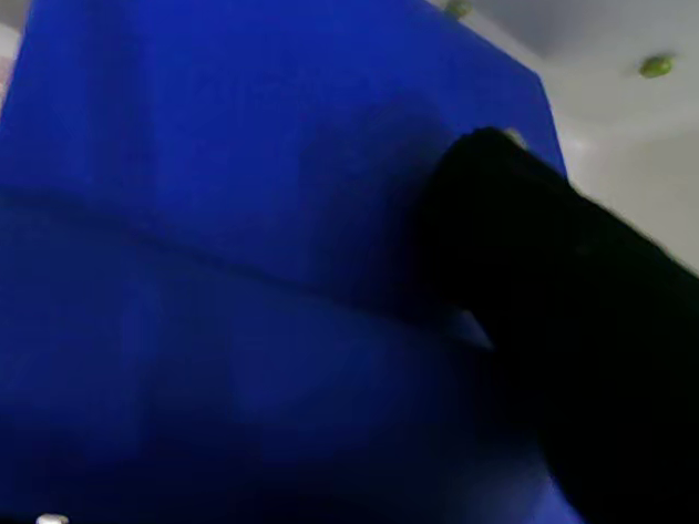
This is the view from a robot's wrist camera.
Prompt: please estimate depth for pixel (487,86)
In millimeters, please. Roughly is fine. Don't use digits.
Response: One hundred thirty-two millimetres

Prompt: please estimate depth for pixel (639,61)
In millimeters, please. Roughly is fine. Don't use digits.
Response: One hundred forty-eight millimetres

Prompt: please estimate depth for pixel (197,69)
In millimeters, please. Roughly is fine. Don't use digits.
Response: Eighty-two millimetres

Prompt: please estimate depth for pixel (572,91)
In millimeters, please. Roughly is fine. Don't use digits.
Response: One hundred sixty-two millimetres

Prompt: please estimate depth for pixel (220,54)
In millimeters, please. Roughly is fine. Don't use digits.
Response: Eighty-six millimetres

